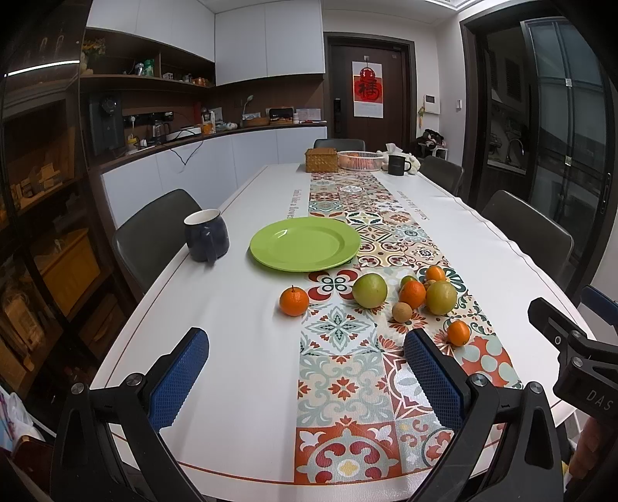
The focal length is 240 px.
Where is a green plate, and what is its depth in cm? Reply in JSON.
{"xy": [294, 245], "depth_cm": 48.6}
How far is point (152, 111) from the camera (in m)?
1.258
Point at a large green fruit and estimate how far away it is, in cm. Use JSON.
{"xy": [370, 290], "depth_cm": 30.7}
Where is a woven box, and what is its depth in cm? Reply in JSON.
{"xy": [318, 159], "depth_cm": 106.3}
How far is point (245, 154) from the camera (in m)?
2.028
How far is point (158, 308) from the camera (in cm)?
34.0
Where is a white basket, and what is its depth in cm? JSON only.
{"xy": [352, 161], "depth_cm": 109.2}
